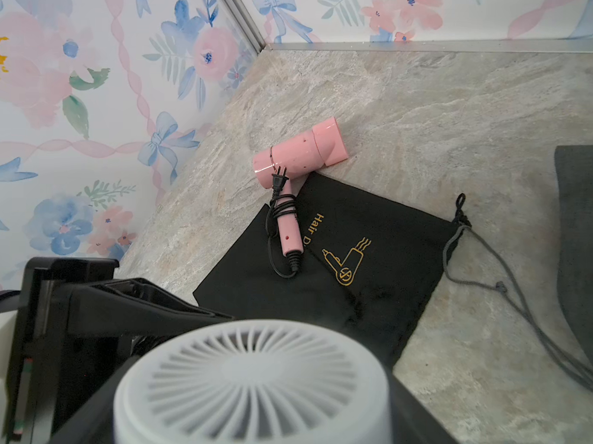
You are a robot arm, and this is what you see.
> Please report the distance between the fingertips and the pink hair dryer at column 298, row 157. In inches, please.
18
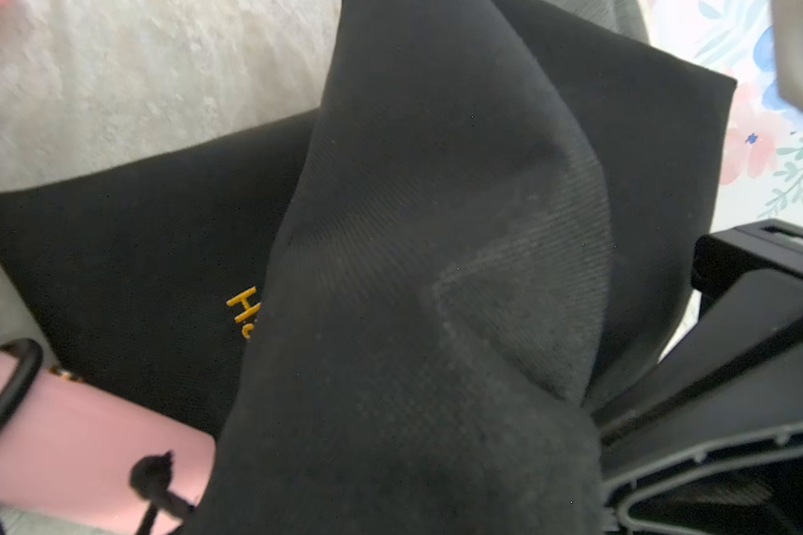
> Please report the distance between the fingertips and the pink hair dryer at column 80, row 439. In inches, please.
4
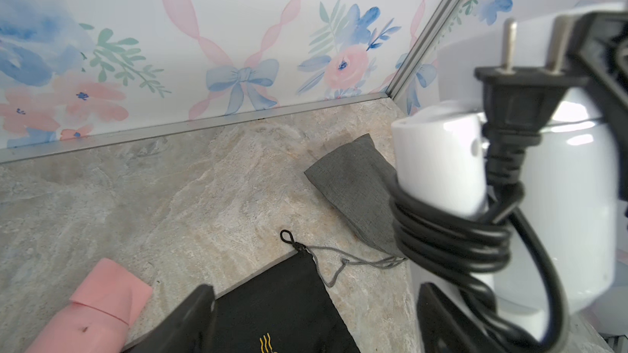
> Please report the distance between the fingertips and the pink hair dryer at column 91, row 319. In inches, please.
10
